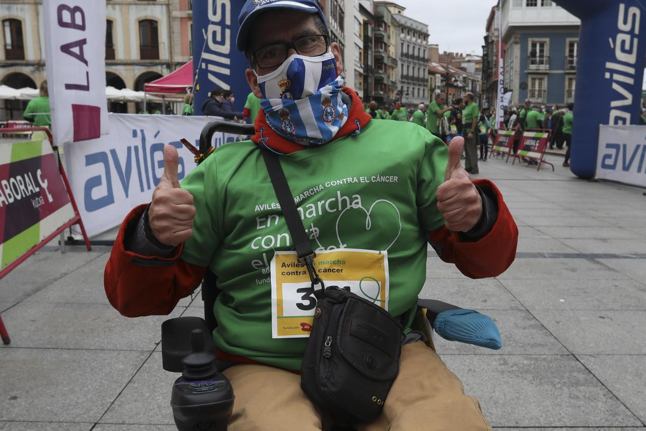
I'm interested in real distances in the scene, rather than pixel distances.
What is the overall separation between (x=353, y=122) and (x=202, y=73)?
8493 mm

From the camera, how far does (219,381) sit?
4.14ft

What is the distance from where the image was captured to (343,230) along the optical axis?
63.5 inches

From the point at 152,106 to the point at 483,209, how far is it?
4026cm

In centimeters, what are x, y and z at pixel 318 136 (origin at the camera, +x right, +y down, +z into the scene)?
(-1, -22, 169)

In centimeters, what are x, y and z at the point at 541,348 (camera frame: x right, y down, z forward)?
(121, 74, 327)

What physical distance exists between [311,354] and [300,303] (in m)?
0.16

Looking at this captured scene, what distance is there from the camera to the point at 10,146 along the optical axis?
4250 mm

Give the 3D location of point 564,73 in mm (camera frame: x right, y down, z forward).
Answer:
(20465, -12039, 50336)

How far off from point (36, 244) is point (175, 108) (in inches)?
1229

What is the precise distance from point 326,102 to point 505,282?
10.9 ft

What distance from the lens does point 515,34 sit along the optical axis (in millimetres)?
51151

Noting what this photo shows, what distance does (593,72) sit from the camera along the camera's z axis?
10.8 m

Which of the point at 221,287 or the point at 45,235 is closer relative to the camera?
the point at 221,287

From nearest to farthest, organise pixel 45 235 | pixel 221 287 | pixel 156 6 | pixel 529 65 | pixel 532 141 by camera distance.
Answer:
1. pixel 221 287
2. pixel 45 235
3. pixel 532 141
4. pixel 156 6
5. pixel 529 65

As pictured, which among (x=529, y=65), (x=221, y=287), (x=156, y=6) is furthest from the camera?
(x=529, y=65)

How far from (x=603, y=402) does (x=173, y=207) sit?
2186mm

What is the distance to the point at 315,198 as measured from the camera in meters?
1.61

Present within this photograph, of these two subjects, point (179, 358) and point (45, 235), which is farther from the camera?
point (45, 235)

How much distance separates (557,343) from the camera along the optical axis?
11.0ft

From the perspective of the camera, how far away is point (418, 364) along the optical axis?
61.2 inches

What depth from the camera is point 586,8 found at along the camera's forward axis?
10316 millimetres

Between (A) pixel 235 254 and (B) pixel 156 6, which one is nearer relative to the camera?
(A) pixel 235 254
